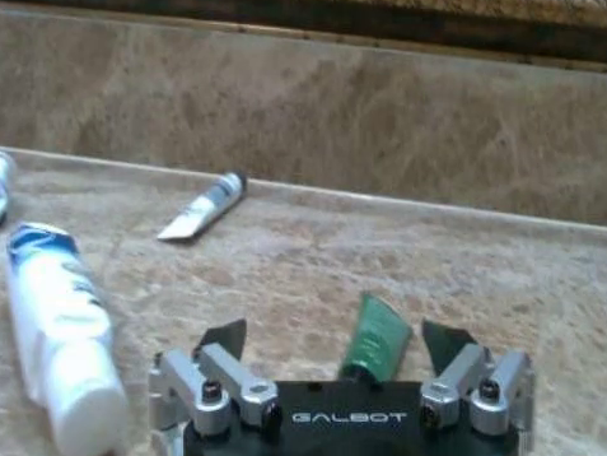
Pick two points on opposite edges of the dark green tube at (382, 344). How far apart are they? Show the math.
True span ≈ 3.3 cm
Edge pixels: (352, 335), (405, 351)
Span in the image = √((405 − 352)² + (351 − 335)²) = 55 px
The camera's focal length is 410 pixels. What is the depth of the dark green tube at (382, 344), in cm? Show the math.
Distance from the camera = focal length × true span / span in the image = 410 × 3.3 / 55 = 24.6 cm
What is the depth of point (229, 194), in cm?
39.9
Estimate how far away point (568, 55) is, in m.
0.41
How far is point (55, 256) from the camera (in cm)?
23.1
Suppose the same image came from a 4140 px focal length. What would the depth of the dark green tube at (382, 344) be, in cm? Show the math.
Distance from the camera = focal length × true span / span in the image = 4140 × 3.3 / 55 = 248.4 cm
